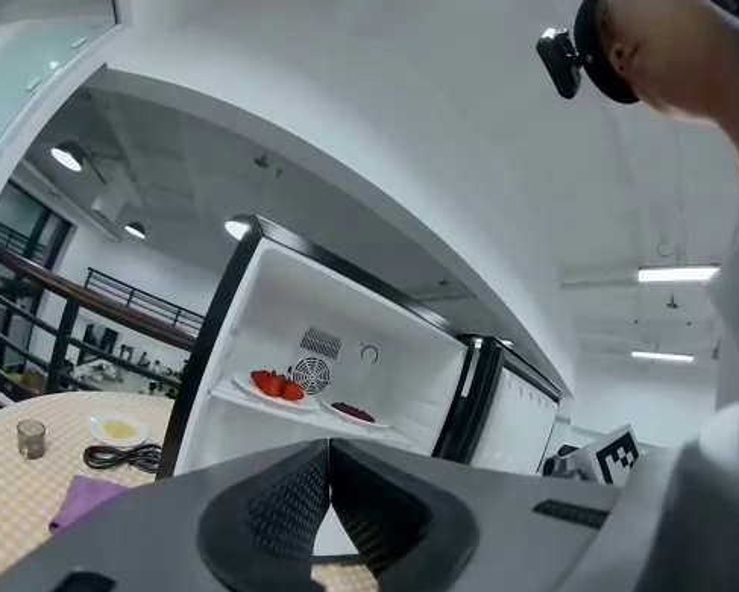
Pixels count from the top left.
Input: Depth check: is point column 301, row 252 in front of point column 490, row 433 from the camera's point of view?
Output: Yes.
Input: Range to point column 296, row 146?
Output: 105.5 centimeters.
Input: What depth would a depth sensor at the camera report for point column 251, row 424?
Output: 34.3 centimeters.
